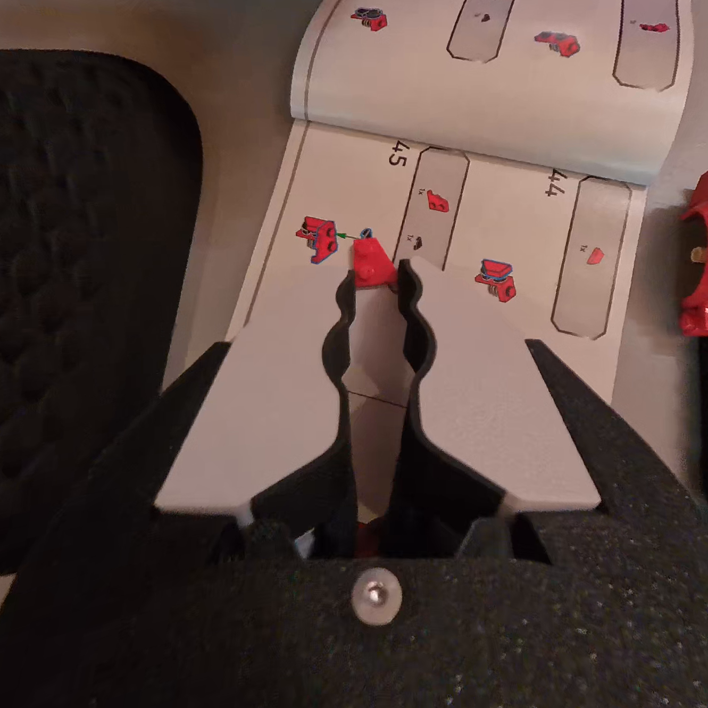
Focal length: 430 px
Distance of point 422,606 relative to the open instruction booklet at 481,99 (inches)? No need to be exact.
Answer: 6 in
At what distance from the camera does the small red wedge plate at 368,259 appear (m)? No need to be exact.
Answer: It's roughly 0.14 m from the lens.
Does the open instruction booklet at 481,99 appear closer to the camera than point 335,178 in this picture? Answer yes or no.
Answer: Yes
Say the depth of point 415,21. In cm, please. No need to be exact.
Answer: Depth: 14 cm.
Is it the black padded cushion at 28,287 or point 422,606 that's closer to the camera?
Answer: It's point 422,606.
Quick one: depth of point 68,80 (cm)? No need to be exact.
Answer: 15 cm from the camera.
